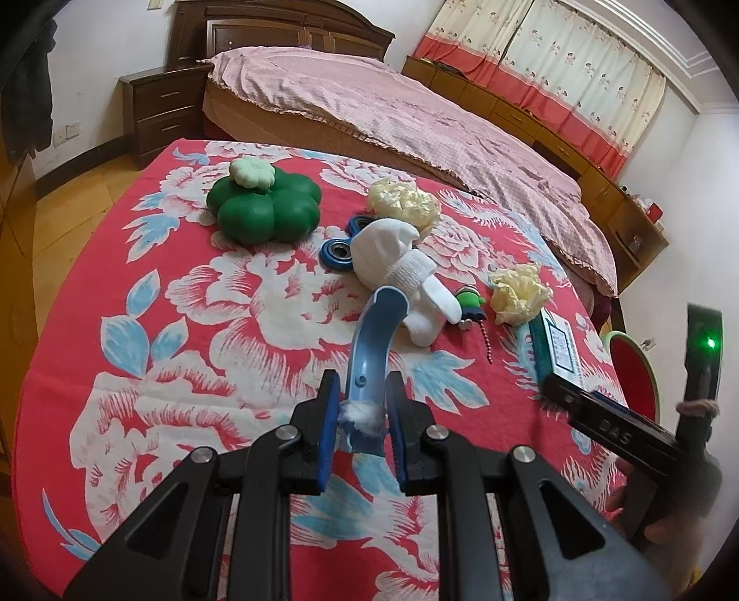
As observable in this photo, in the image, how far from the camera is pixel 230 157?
26.2cm

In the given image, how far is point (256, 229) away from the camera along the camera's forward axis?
18.1 cm

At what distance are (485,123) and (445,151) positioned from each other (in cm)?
135.4

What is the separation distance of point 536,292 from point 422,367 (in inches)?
4.64

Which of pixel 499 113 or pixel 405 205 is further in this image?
pixel 499 113

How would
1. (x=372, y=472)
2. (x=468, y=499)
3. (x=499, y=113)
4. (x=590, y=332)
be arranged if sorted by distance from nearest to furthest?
(x=468, y=499), (x=372, y=472), (x=590, y=332), (x=499, y=113)

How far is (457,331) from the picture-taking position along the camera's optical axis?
20.6 centimetres

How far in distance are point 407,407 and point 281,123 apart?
107.8cm

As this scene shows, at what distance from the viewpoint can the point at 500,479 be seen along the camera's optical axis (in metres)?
0.063

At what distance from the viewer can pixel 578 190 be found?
4.622 ft

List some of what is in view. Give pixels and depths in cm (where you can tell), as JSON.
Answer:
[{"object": "blue fidget spinner", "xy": [339, 252], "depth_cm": 20.9}, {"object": "green flower-shaped container", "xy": [263, 208], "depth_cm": 18.2}, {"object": "pink cover", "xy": [393, 107]}, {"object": "curved blue plastic strip", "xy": [369, 342], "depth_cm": 12.7}, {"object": "nightstand", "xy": [161, 110], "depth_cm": 85.1}, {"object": "bead chain", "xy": [470, 301]}]

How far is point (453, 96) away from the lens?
7.618 ft

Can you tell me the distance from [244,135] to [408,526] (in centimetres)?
133.0

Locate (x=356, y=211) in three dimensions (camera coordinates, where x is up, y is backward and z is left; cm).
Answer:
(8.9, -25.8, 0.9)

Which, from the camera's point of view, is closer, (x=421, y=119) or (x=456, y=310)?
(x=456, y=310)

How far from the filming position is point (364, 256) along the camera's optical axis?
174 millimetres

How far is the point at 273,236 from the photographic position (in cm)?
19.4

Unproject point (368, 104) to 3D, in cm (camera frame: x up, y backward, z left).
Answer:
(69.3, -80.2, -0.9)
